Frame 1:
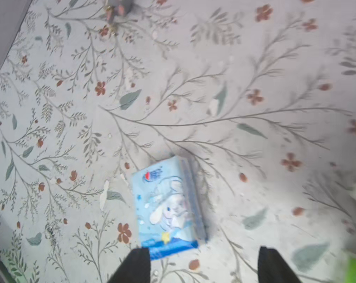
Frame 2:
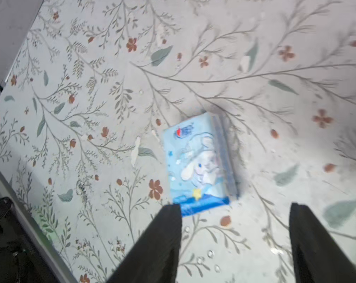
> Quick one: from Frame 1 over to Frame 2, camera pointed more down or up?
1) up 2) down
2) down
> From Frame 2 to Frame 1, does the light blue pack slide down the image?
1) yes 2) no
1) yes
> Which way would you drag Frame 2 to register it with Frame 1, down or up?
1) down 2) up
1) down
